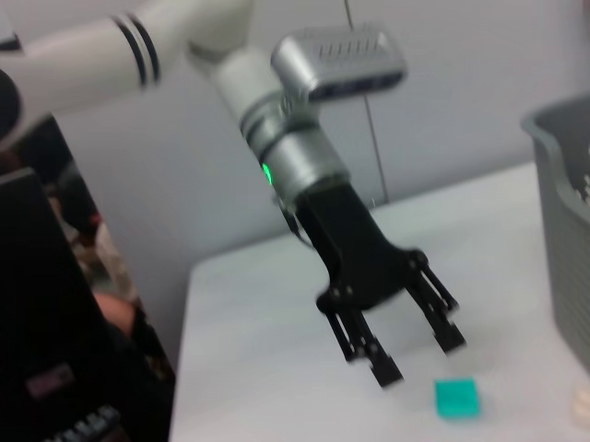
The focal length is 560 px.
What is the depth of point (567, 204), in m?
0.373
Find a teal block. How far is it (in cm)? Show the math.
Position in the image: (456, 397)
Endpoints: (435, 400), (478, 397)
Size in pixels = sqrt((478 - 435)^2 + (400 - 397)^2) = 43 px
Physical size ≈ 3.3 cm
Depth = focal length * physical size / size in pixels = 560 * 3.3 / 43 = 43.0 cm
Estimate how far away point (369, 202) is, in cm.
81.1
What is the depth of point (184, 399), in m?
0.550
